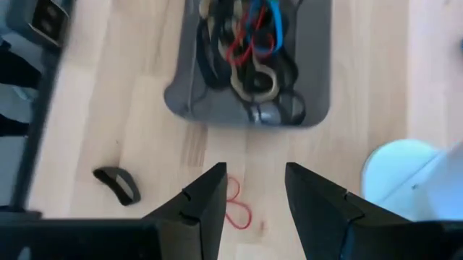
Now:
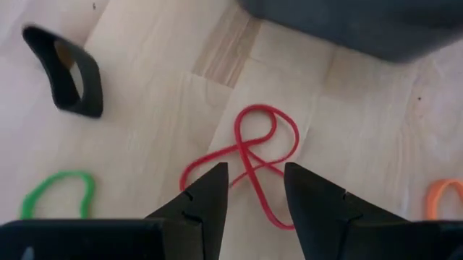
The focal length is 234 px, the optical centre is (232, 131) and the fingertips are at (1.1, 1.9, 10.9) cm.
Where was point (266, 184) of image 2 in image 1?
[229, 209]
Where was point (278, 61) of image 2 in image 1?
[220, 147]
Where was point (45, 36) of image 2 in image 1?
[103, 172]
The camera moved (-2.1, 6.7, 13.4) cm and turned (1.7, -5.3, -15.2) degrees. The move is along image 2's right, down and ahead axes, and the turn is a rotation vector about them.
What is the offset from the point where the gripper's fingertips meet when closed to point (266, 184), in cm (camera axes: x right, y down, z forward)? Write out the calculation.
In image 1: (229, 209)
Lens distortion: small
Corrected for the turn = (229, 209) rotated by (-1.7, 5.3, 15.2) degrees = (229, 216)
Parallax in x = 229 - 266 = -37 px
Pixels from centre = 229 - 232 = -3 px
Depth = (focal length * move right - pixels from centre * move ahead) / parallax = (234 * (-2.1) - (-3) * 13.4) / (-37) = (-491.4 - (-40.2)) / (-37) = -451.2 / (-37) = 12.2 cm
Right of the camera = (x - centre x) * depth / focal length = (266 - 232) * 12.2 / 234 = 1.8 cm
Down from the camera = (y - centre y) * depth / focal length = (184 - 131) * 12.2 / 234 = 2.8 cm
Offset = (right, down, depth) - fingertips = (1.8, 2.8, 12.2) - (1.1, 1.9, 10.9) = (0.7, 0.9, 1.3) cm
Between the fingers? maybe
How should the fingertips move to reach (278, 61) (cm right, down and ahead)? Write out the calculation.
In image 1: (220, 147)
Lens distortion: small
Corrected for the turn = (220, 147) rotated by (-1.7, 5.3, 15.2) degrees = (237, 153)
Parallax in y = 153 - 61 = 92 px
Pixels from centre = 153 - 131 = 22 px
Depth = (focal length * move down - pixels from centre * move ahead) / parallax = (234 * 6.7 - 22 * 13.4) / 92 = (1567.8 - 294.8) / 92 = 1273 / 92 = 13.8 cm
Right of the camera = (x - centre x) * depth / focal length = (278 - 232) * 13.8 / 234 = 2.7 cm
Down from the camera = (y - centre y) * depth / focal length = (61 - 131) * 13.8 / 234 = -4.1 cm
Offset = (right, down, depth) - fingertips = (2.7, -4.1, 13.8) - (1.1, 1.9, 10.9) = (1.6, -6.0, 2.9) cm
Between the fingers? no
